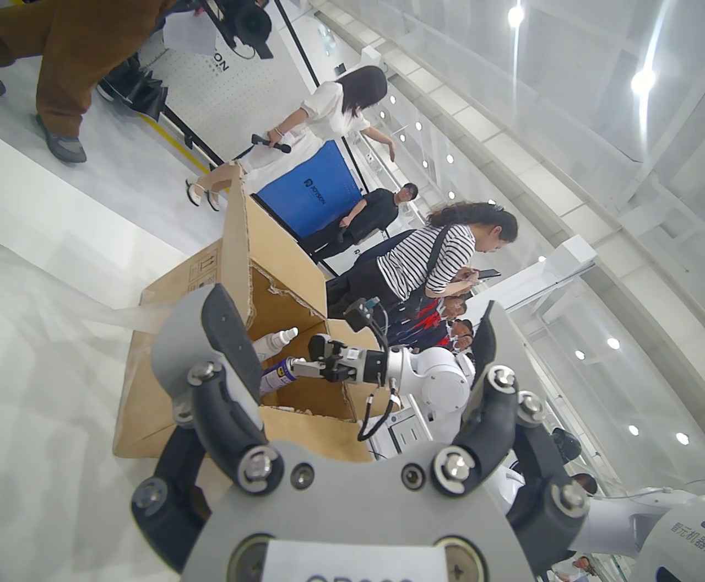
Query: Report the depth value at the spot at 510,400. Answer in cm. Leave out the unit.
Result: 7.4
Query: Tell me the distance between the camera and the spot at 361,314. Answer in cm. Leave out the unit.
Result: 40.3
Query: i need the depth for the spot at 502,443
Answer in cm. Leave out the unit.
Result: 6.5
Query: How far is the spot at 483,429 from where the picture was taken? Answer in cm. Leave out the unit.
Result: 6.8
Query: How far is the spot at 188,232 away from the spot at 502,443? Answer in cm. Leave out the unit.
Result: 197.0
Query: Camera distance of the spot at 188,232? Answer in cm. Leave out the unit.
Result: 163.5
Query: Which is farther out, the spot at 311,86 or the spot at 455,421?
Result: spot at 311,86
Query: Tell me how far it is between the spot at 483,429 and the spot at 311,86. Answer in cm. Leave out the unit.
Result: 275.5
